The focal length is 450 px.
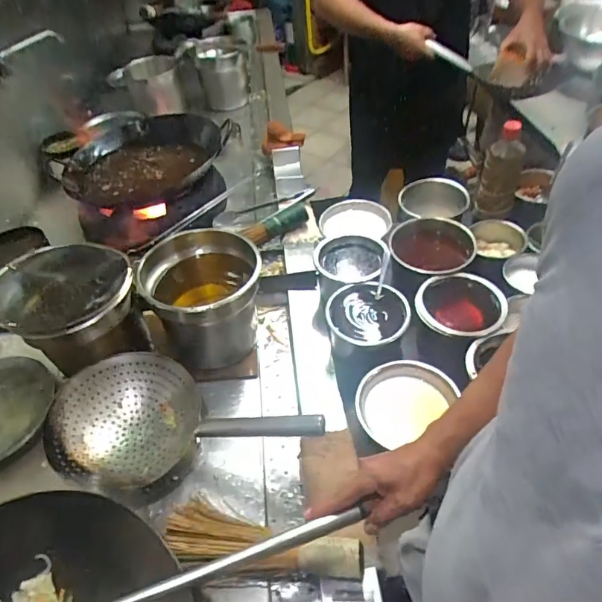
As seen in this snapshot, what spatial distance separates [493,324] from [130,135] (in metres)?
1.208

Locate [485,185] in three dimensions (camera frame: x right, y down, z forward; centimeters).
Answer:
(41.5, -26.1, 102.2)

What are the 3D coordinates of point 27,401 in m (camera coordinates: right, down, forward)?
(-0.538, 0.197, 0.878)

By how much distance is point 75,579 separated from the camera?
0.594 metres

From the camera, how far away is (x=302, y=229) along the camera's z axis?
1.178m

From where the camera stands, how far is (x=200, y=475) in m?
0.781

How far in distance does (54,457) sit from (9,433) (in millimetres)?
190

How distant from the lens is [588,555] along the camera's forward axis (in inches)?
8.92

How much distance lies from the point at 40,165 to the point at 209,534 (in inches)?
47.91

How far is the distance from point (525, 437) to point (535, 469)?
19 millimetres

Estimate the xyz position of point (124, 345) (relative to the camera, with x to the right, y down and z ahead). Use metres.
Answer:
(-0.370, 0.093, 0.938)

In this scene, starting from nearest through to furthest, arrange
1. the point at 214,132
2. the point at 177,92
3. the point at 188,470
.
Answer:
the point at 188,470, the point at 214,132, the point at 177,92

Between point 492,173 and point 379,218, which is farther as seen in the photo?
point 379,218

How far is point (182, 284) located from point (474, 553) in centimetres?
82.1

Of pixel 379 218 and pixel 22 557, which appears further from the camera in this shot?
pixel 379 218

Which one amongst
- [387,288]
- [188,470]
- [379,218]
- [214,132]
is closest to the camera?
[188,470]

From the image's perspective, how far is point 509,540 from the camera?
0.283 metres

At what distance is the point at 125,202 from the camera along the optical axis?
117.5 centimetres

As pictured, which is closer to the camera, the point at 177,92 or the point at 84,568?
the point at 84,568

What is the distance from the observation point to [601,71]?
4.223 feet

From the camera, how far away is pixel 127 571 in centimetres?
56.8

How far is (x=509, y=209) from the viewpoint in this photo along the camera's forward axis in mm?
1057

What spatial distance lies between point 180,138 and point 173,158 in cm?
7.6
